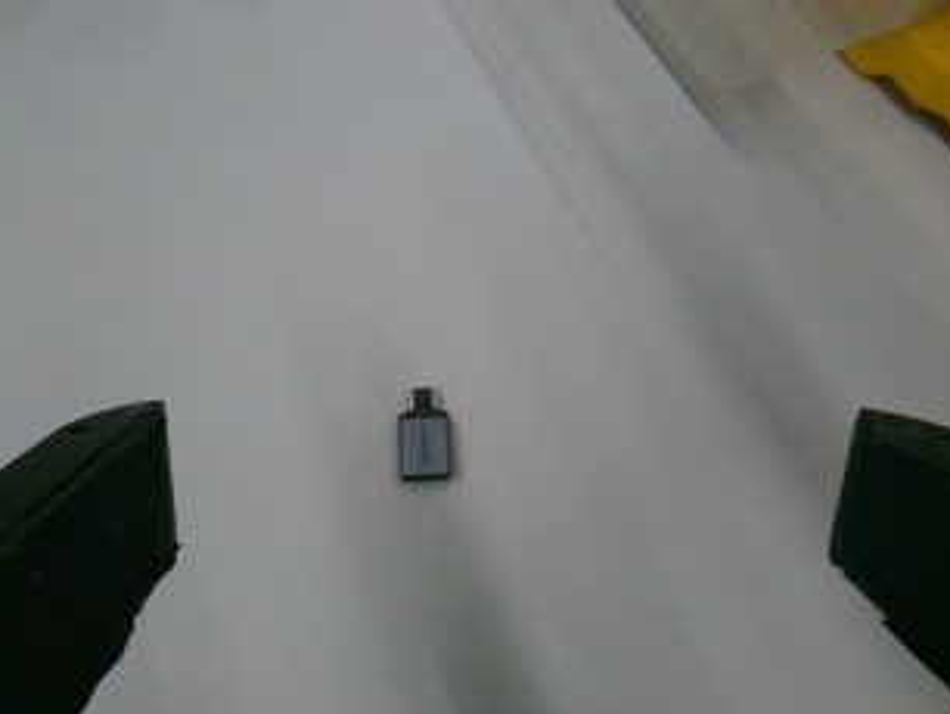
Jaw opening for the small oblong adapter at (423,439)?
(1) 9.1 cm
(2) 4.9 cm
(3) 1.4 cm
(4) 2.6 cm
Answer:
3
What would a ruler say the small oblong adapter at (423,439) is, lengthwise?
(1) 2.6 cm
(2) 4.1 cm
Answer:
1
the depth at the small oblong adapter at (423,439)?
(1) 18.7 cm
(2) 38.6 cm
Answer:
1
